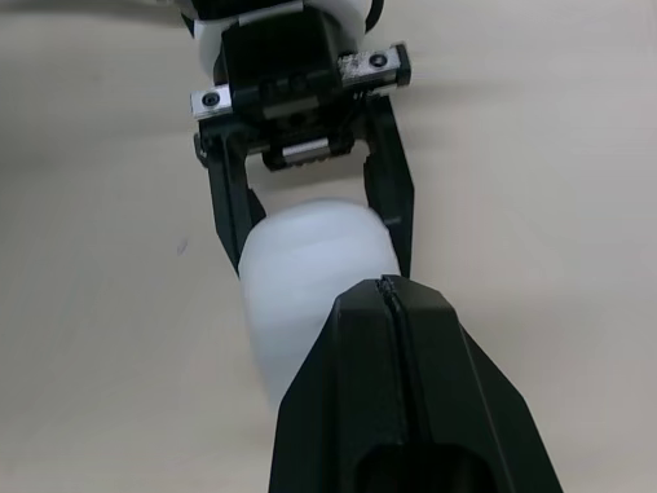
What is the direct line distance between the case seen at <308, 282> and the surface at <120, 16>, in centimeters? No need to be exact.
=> about 22cm
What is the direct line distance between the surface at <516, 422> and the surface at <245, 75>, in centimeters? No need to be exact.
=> about 14cm
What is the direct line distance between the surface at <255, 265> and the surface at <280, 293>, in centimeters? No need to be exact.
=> about 1cm
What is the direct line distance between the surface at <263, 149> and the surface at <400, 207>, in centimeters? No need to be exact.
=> about 6cm
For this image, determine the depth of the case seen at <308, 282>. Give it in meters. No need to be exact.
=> about 0.12m
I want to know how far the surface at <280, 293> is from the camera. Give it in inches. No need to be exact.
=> about 5in
